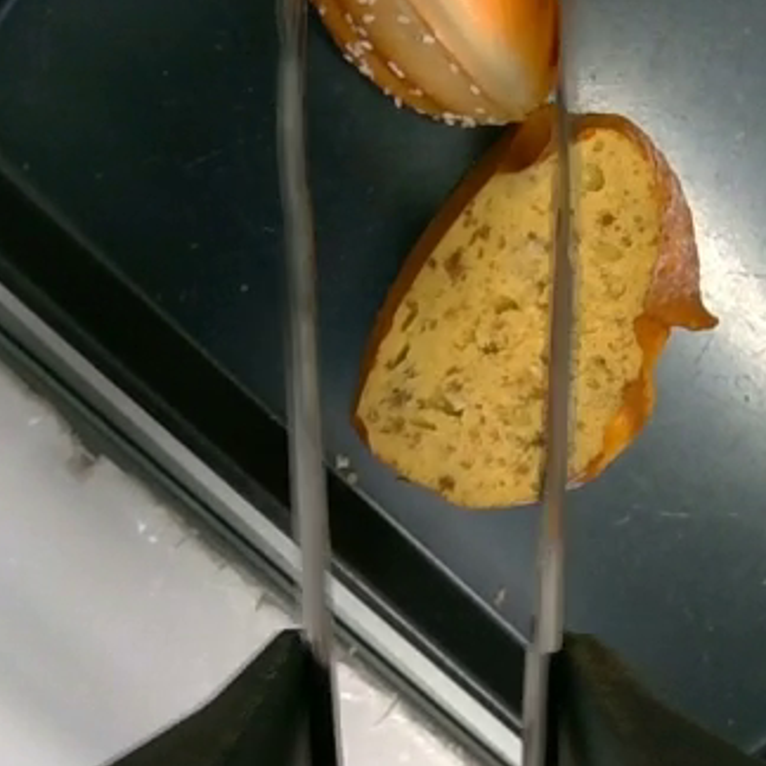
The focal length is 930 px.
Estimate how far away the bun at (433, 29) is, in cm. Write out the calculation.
Physical size ≈ 4.8 cm
Edge pixels: (329, 29), (556, 29)
Apparent size = 556 − 329 = 227 px
Depth = focal length × physical size ÷ apparent size = 930 × 4.8 ÷ 227 = 19.7 cm
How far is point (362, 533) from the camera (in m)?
0.274
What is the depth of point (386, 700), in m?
0.301
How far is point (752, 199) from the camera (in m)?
0.246
